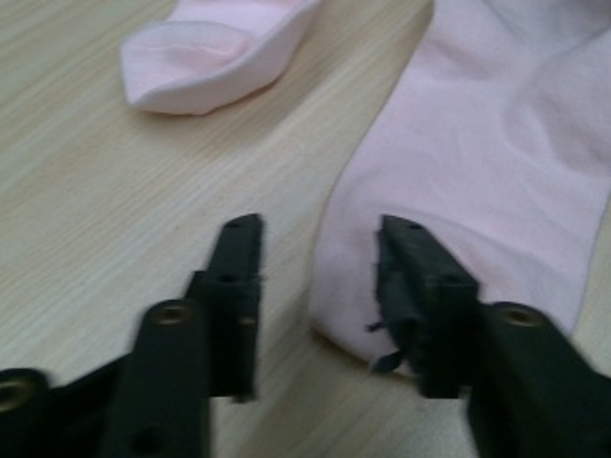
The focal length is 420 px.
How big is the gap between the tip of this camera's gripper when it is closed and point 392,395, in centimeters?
4.4

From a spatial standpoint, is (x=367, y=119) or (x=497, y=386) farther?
(x=367, y=119)

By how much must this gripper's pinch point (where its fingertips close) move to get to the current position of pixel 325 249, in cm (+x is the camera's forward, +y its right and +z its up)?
(1.9, 0.2, 0.1)

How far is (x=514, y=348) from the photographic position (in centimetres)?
6.4

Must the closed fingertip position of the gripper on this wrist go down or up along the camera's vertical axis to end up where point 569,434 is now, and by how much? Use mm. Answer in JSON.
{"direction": "down", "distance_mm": 16}

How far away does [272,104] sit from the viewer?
0.521 feet

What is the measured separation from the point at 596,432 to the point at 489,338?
21 millimetres

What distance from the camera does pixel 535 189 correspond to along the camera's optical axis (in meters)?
0.143

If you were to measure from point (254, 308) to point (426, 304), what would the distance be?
3.1 centimetres

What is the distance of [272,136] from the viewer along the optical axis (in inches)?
5.99

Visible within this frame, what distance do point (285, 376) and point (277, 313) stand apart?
0.060 ft

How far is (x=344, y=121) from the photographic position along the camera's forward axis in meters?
0.156

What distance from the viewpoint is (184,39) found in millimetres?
150

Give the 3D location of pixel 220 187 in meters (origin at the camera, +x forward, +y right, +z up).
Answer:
(0.143, -0.030, 0.014)

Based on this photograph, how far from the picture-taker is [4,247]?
13.2 cm

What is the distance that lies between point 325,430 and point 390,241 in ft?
0.183

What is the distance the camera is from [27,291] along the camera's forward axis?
126mm

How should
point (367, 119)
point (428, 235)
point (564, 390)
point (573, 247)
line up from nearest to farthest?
point (564, 390) → point (428, 235) → point (573, 247) → point (367, 119)

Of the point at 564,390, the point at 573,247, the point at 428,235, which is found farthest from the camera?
the point at 573,247

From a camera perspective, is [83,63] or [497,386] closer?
[497,386]

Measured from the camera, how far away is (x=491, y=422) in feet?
0.227

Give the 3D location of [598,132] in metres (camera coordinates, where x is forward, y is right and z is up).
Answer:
(0.146, 0.100, 0.033)

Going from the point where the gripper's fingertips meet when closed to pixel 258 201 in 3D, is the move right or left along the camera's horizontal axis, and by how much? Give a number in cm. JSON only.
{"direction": "left", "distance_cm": 2.0}

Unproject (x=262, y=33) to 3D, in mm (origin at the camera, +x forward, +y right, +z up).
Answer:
(171, -18, 81)

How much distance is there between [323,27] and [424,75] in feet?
0.158

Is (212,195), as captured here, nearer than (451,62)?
Yes

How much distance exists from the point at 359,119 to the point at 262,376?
97 mm
